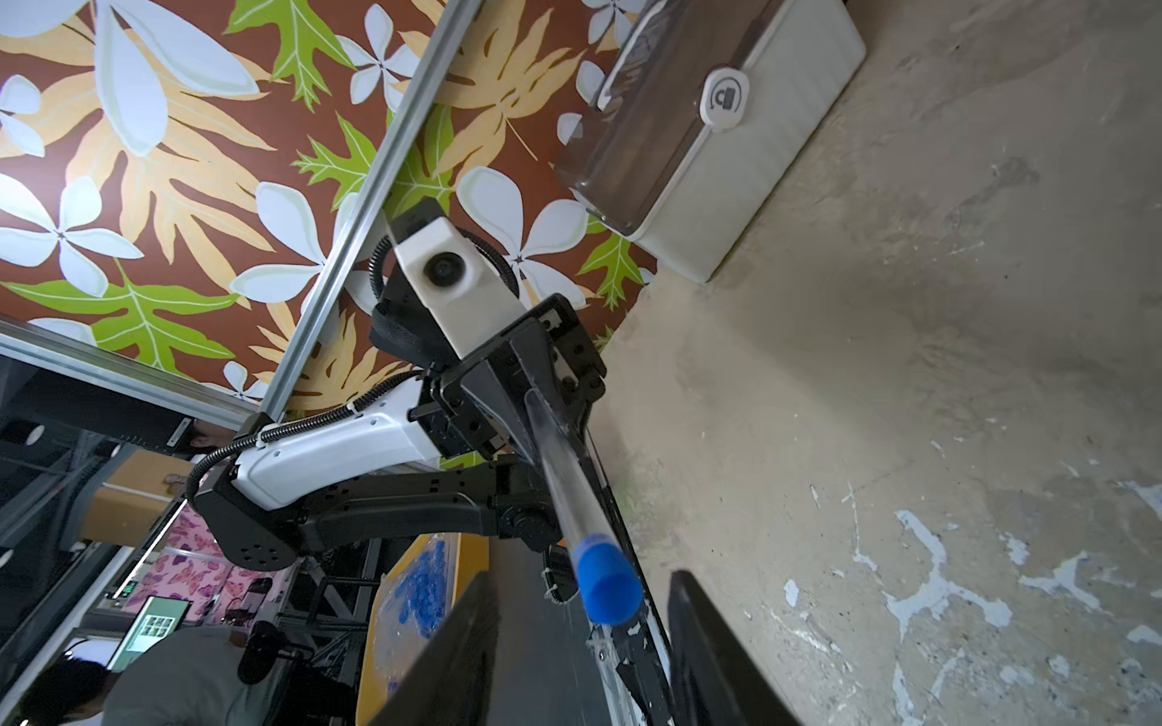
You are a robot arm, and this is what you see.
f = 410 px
How far back from the lens is the blue stopper (m)? -> The camera is 0.088 m from the blue stopper.
Tell me how wide the blue stopper is. Report lengths in m. -> roughly 0.013 m
